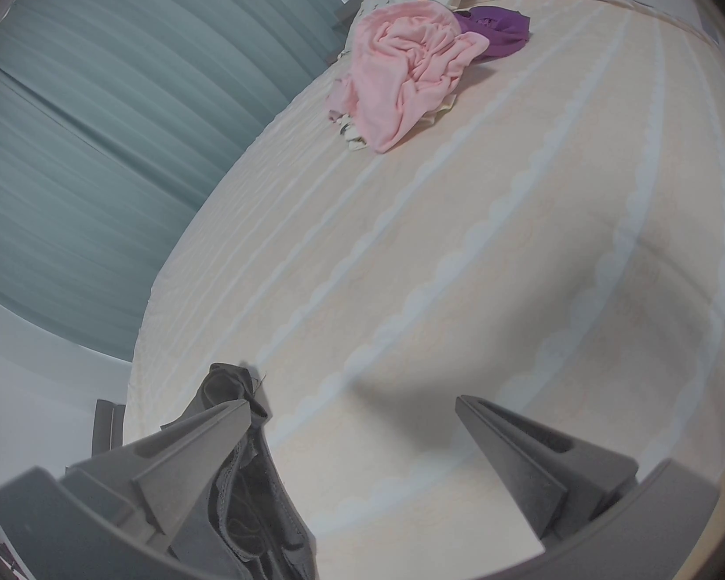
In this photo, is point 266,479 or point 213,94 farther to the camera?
point 213,94

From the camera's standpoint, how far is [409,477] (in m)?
0.10

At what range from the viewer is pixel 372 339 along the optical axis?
0.15 metres

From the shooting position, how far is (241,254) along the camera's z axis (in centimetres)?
33.6

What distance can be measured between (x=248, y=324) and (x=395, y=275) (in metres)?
0.18

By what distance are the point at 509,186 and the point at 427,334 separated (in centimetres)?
11.9

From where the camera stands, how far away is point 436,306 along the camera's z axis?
136mm

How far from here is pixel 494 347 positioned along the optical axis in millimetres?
109

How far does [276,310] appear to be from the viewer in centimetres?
22.2

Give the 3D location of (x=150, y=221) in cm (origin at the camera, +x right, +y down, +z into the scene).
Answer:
(-135.2, -44.1, 107.5)

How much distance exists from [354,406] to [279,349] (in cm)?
9.3

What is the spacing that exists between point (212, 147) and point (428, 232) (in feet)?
4.91

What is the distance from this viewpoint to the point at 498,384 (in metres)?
0.10

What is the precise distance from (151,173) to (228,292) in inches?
54.61

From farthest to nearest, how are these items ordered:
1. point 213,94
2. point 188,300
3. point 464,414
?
point 213,94 → point 188,300 → point 464,414

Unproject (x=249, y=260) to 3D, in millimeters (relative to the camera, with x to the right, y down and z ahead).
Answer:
(-162, -42, 306)

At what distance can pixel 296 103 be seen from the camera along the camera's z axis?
0.74 meters

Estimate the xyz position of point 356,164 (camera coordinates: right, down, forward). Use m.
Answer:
(-0.005, -0.152, 0.256)

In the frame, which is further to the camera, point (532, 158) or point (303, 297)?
point (303, 297)

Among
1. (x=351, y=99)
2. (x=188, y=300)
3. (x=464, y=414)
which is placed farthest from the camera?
(x=188, y=300)

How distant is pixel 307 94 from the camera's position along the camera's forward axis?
2.324 feet

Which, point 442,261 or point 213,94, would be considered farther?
point 213,94

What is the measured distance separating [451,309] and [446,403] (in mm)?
52
